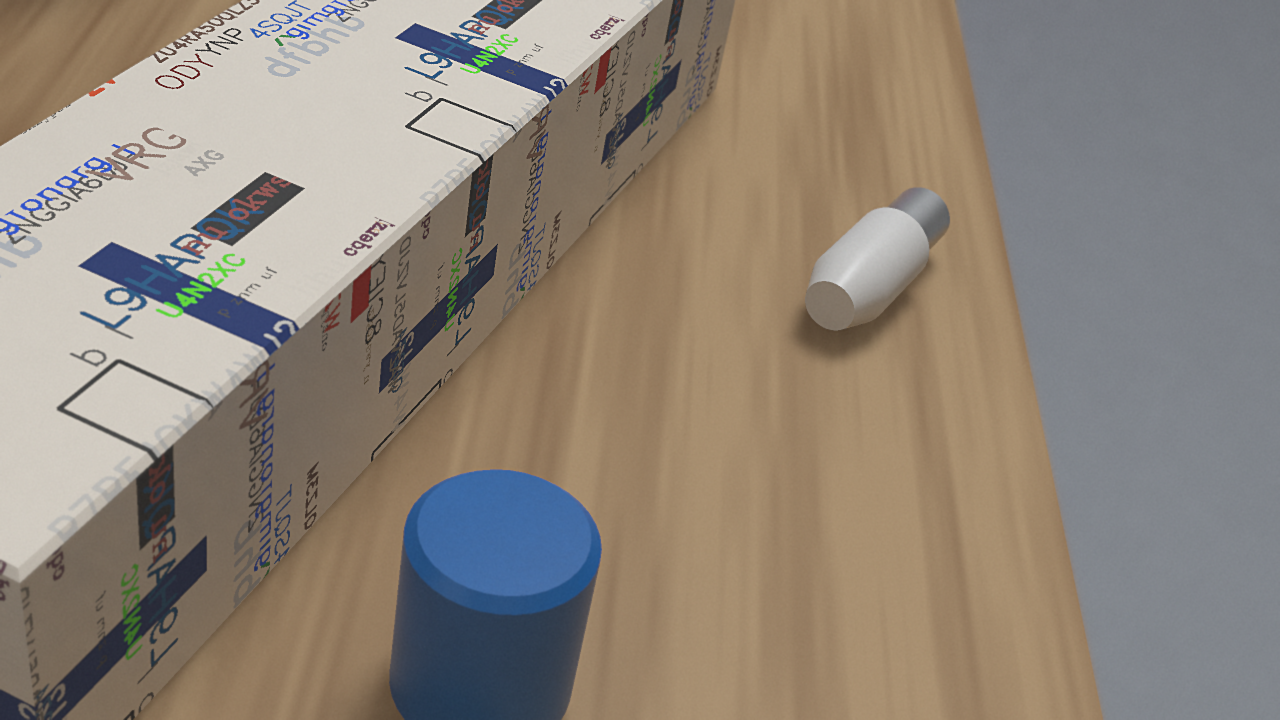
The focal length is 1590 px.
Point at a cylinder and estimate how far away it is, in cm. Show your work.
Location: (492, 599)
Edges: (398, 589), (589, 608)
Apparent size = sqrt((589 - 398)^2 + (608 - 589)^2) = 192 px
Real size ≈ 2.1 cm
Depth = focal length * real size / apparent size = 1590 * 2.1 / 192 = 17.4 cm
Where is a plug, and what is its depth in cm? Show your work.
Location: (876, 260)
Edges: (849, 231), (905, 287)
Apparent size = sqrt((905 - 849)^2 + (287 - 231)^2) = 79 px
Real size ≈ 1.3 cm
Depth = focal length * real size / apparent size = 1590 * 1.3 / 79 = 26.2 cm
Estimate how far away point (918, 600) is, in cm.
21.6
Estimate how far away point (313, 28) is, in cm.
23.2
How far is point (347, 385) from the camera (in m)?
0.200
